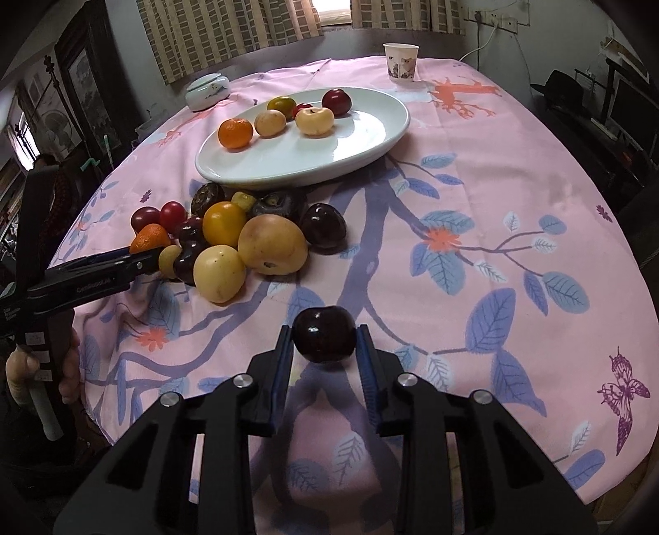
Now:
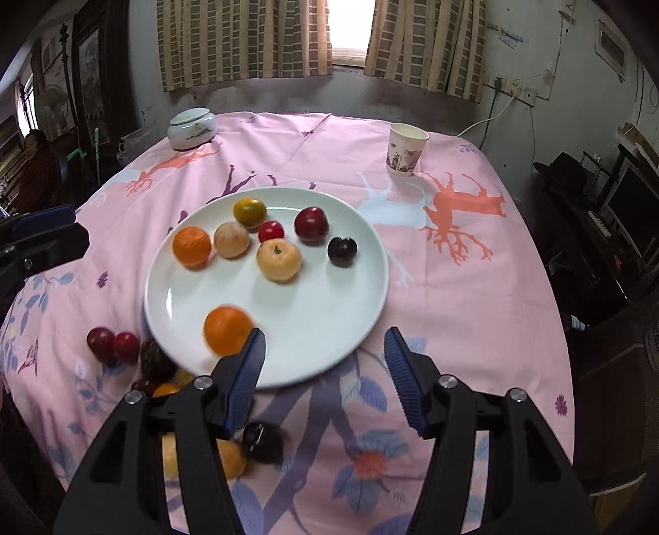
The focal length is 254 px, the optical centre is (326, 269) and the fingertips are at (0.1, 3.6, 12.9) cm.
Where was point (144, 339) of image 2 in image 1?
[195, 194]
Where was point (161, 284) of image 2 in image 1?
[209, 163]
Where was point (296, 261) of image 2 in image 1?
[329, 115]
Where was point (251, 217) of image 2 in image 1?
[283, 108]
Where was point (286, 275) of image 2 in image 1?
[323, 127]
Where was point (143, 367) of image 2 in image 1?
[195, 212]
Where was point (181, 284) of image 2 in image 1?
[228, 161]
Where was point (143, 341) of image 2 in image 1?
[194, 196]
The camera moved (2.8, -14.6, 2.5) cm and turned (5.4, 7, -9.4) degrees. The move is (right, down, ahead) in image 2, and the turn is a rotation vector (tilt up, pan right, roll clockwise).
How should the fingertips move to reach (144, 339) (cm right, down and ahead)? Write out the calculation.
Match in image 1: (195, 194)
Lens distortion: too large to triangulate
Depth by eye ≈ 20.3 cm
Right of the camera ≈ -18.6 cm
Down from the camera ≈ 7.2 cm
From the fingertips = (right, down, depth) - fingertips = (-18.6, 7.2, 20.3) - (0.1, 3.6, 12.9) = (-18.7, 3.6, 7.4) cm
Is that point where the fingertips would close? no
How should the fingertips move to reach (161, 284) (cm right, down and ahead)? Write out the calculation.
Match in image 1: (209, 163)
Lens distortion: too large to triangulate
Depth by eye ≈ 23.2 cm
Right of the camera ≈ -17.8 cm
Down from the camera ≈ 1.7 cm
From the fingertips = (right, down, depth) - fingertips = (-17.8, 1.7, 23.2) - (0.1, 3.6, 12.9) = (-17.9, -1.9, 10.3) cm
Is that point where the fingertips would close? no
